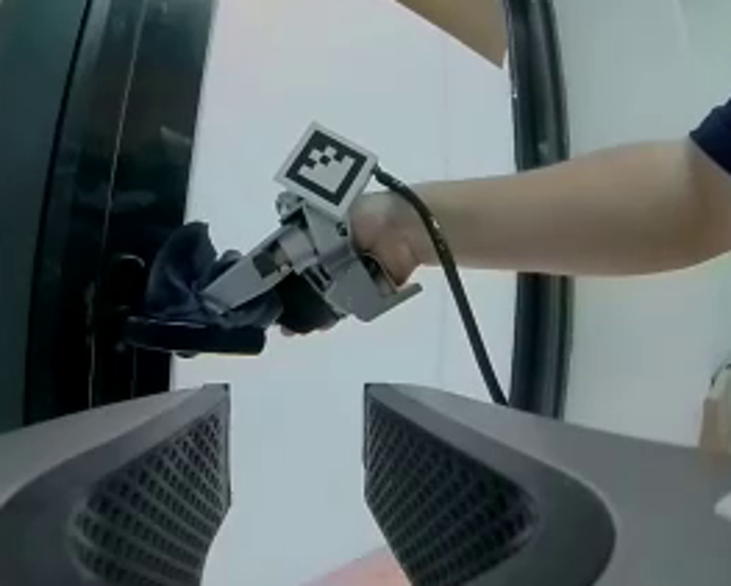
Input: the spot at 123,537 or the spot at 596,245 nearer to camera
Output: The spot at 123,537
Input: The spot at 557,126 vs the cloth at 176,284, which is nearer the lens?
Output: The cloth at 176,284
Input: Straight-line distance, the spot at 543,70 to the cloth at 176,284 in meters? A rough figure will do.
Output: 0.93 m
Input: What is the depth separation between the spot at 510,459 and the spot at 176,68, the farther of the two in meters? A rough figure will do.
Output: 0.23 m
Input: What distance is the spot at 15,290 from the camera at in meters? A rough figure will do.
Output: 0.22 m
Input: Tell me the distance between the camera and the spot at 543,70. Use meters. A rough figure will do.
Output: 0.86 m
